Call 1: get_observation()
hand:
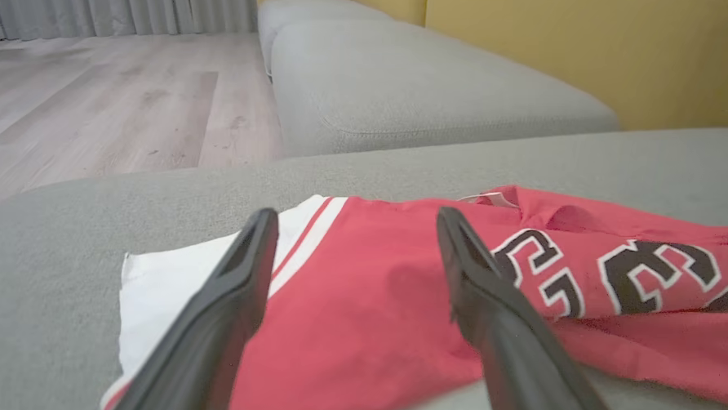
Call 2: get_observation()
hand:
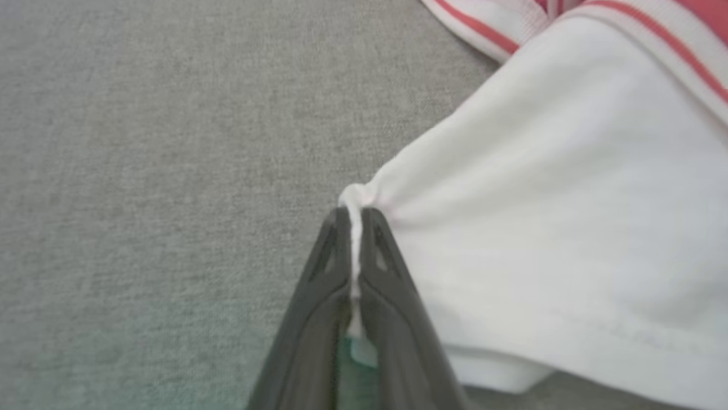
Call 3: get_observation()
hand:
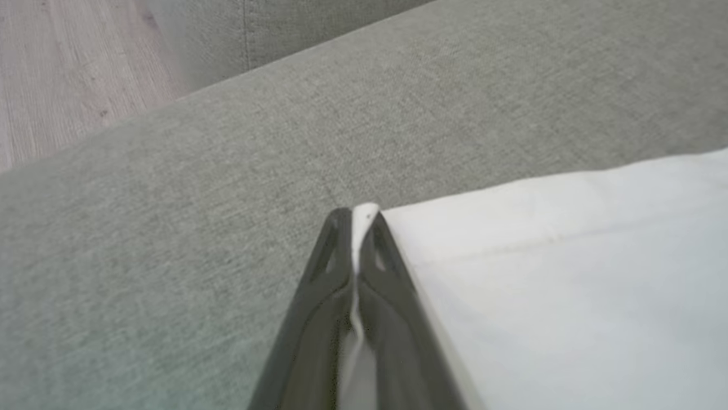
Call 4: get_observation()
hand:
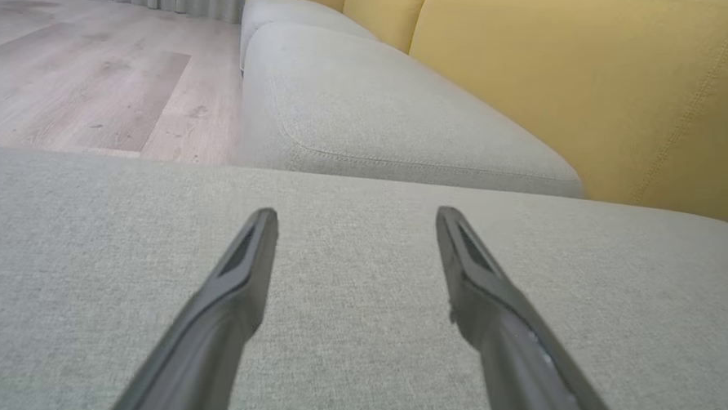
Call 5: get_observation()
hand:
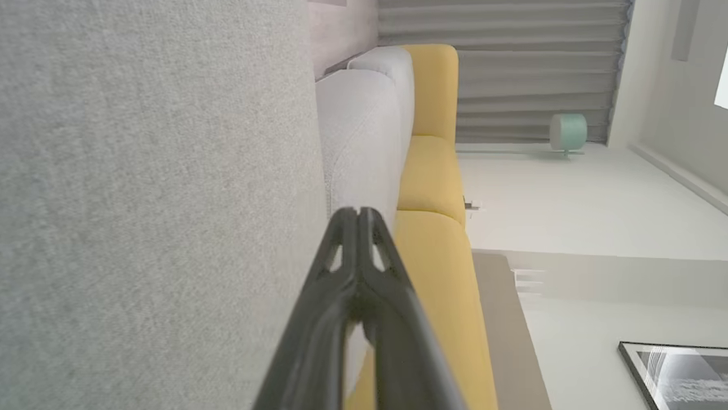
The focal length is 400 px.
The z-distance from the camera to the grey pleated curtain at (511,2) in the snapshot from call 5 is 3168 mm.
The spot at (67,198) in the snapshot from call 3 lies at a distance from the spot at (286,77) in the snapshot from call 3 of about 77 mm.
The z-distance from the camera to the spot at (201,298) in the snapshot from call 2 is 94 mm.
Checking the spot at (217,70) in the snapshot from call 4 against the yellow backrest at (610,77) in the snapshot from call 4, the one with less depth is the yellow backrest at (610,77) in the snapshot from call 4.
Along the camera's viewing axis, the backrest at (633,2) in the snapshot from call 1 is 698 mm out.
